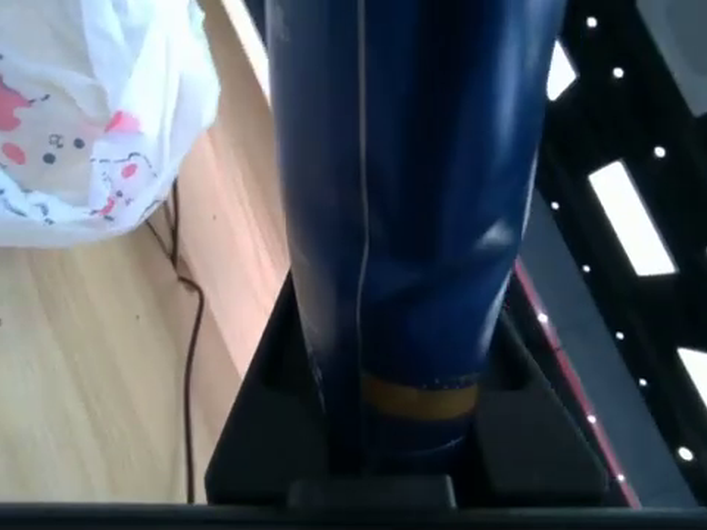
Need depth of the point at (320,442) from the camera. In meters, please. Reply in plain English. Relative to the camera, the point at (320,442) sits at a depth of 0.070 meters.
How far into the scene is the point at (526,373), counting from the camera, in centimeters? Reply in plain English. Looking through the camera, the point at (526,373) is about 8.4 centimeters away.
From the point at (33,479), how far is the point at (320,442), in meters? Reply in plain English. The estimated distance from the point at (320,442) to the point at (33,479) is 0.195 meters.
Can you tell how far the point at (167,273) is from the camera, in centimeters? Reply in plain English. The point at (167,273) has a depth from the camera of 43.7 centimeters.
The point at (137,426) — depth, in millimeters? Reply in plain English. The point at (137,426) sits 288 millimeters from the camera.
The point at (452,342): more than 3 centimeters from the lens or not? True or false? True.
